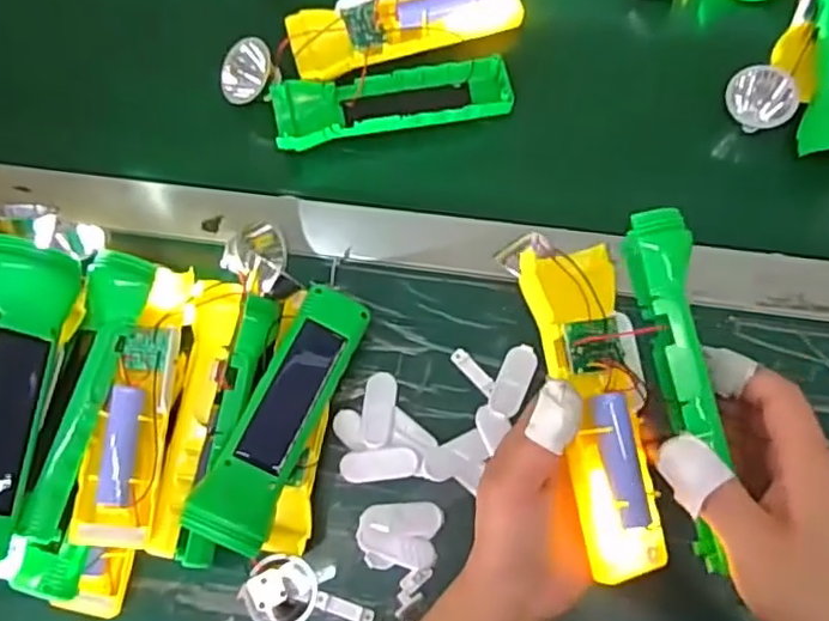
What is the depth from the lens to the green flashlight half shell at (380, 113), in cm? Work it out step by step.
Edges: (274, 120), (509, 77)
Real size parallel to the image plane ~ 16.9 cm
Size in pixels = sqrt((509 - 274)**2 + (120 - 77)**2) = 239 px
Focal length ~ 700 px
Depth = focal length * real size / size in pixels = 700 * 16.9 / 239 = 49.5 cm
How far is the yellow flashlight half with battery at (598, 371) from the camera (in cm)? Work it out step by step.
Edges: (561, 252), (641, 577)
Real size parallel to the image plane ~ 16.2 cm
Size in pixels = sqrt((641 - 561)**2 + (577 - 252)**2) = 335 px
Depth = focal length * real size / size in pixels = 700 * 16.2 / 335 = 33.9 cm
